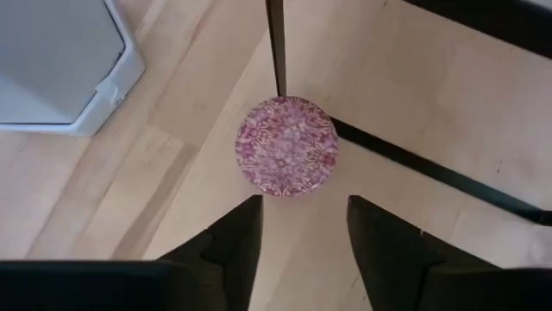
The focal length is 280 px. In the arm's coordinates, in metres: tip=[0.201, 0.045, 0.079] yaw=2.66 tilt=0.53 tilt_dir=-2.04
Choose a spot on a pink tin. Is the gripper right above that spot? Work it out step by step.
Pink tin: at (286, 144)
Spot straight below the gripper: (293, 208)
Gap right in the image ≈ -0.005 m
Gap up in the image ≈ 0.038 m
Image right, in the arm's axes = (cos(yaw), sin(yaw)) = (cos(2.66), sin(2.66)) = (-0.886, 0.463)
Image up, in the arm's axes = (-sin(yaw), cos(yaw)) = (-0.463, -0.886)
Move = gap right × image right + gap up × image up = -0.005 × (-0.886, 0.463) + 0.038 × (-0.463, -0.886) = (-0.013, -0.036) m
Goal = tip + move = (0.201, 0.045) + (-0.013, -0.036) = (0.188, 0.009) m
Distance to move = √((-0.013)² + (-0.036)²) = 0.038 m
Lined up (within 0.02 m)? 0.038 ≥ 0.02, so no
